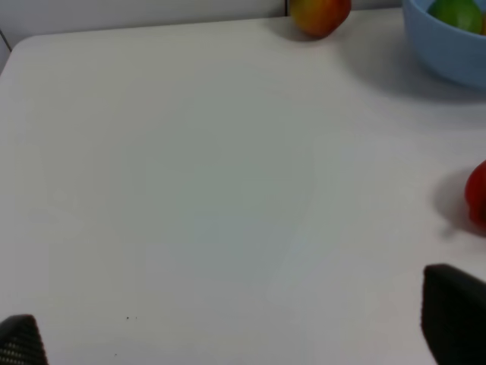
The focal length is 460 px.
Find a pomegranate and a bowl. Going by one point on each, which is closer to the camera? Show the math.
Pomegranate: pixel (319, 14), depth ≈ 55.0 cm
Bowl: pixel (444, 46), depth ≈ 46.2 cm
Compare the depths: 46.2 < 55.0
Closer to the camera: bowl
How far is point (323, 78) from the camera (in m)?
0.54
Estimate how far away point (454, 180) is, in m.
0.43
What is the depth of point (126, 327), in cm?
35.3
